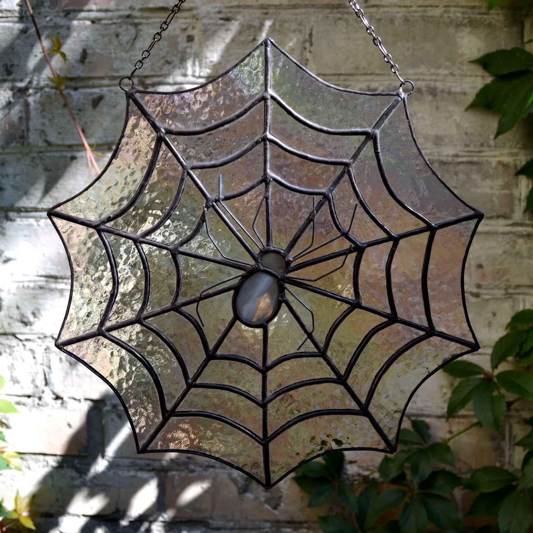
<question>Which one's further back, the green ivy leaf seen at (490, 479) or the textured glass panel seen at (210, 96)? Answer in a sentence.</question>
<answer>The green ivy leaf sits farther back.</answer>
